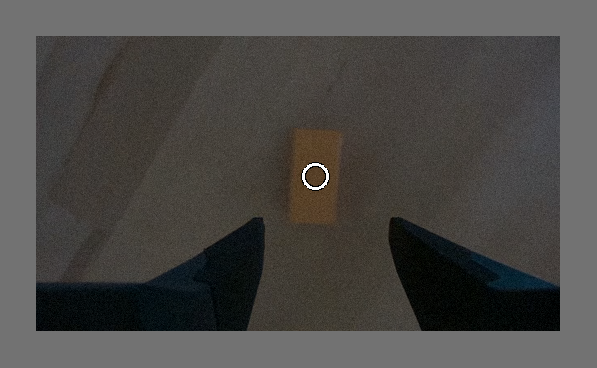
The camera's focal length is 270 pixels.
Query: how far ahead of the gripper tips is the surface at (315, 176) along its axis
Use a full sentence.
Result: Ignoring sideways offset, the surface at (315, 176) is ahead of the fingertips along the gripper's axis by 2.8in.
